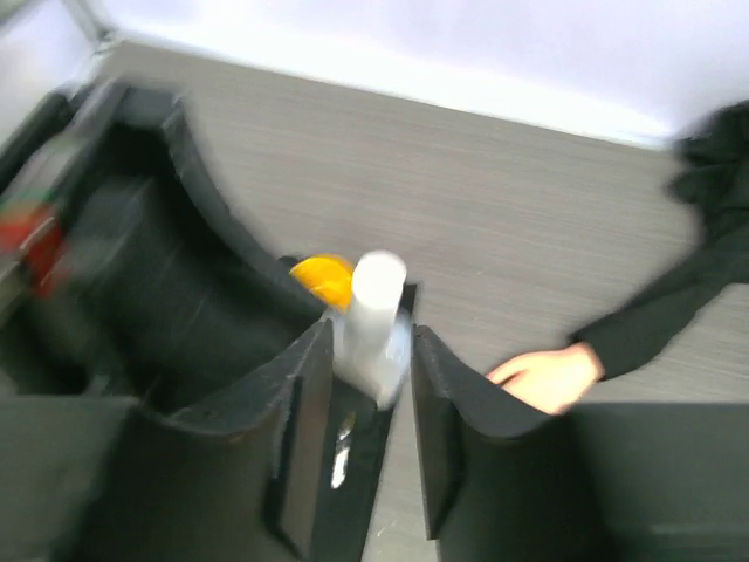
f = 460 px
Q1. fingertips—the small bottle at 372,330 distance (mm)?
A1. 5 millimeters.

